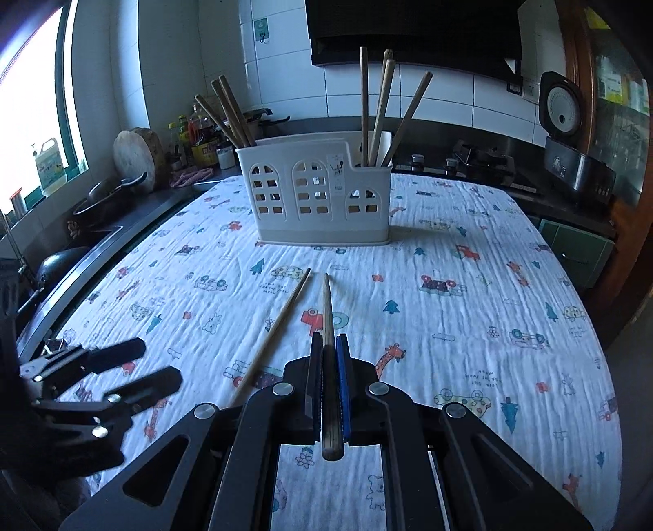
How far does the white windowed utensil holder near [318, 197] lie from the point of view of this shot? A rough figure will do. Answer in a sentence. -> The depth of the white windowed utensil holder near [318, 197] is 12 inches.
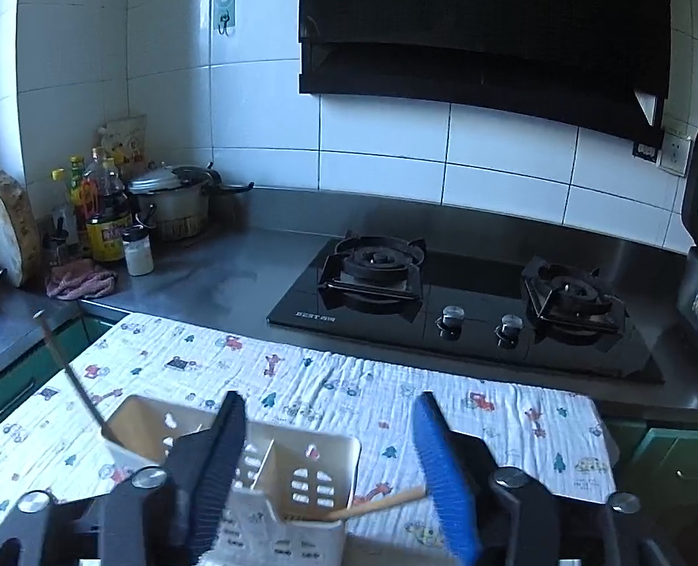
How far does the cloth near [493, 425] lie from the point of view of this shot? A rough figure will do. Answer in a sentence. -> The depth of the cloth near [493, 425] is 19 inches.
